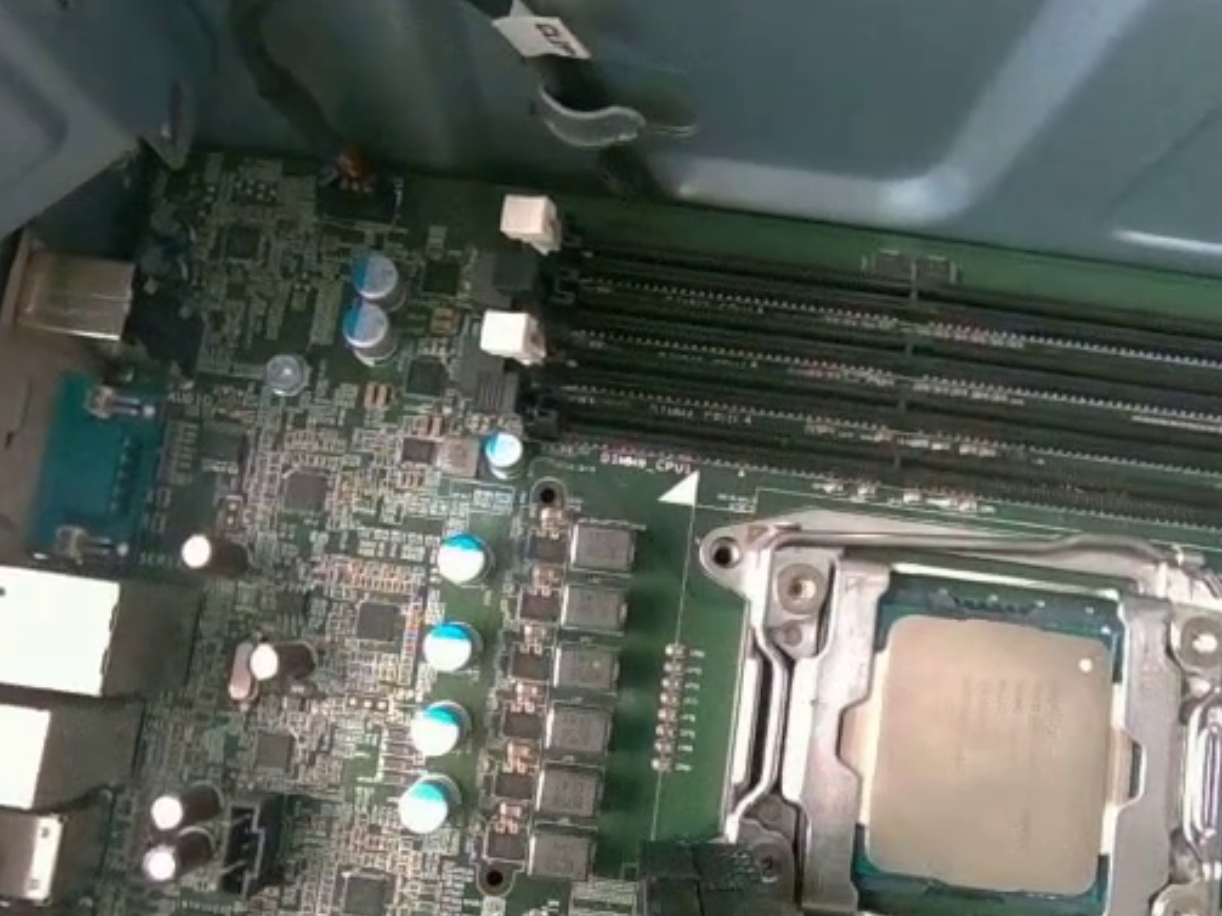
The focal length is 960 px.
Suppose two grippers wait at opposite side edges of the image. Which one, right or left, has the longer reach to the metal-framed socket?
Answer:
Left
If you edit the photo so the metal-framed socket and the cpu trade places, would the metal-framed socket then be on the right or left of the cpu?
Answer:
Right
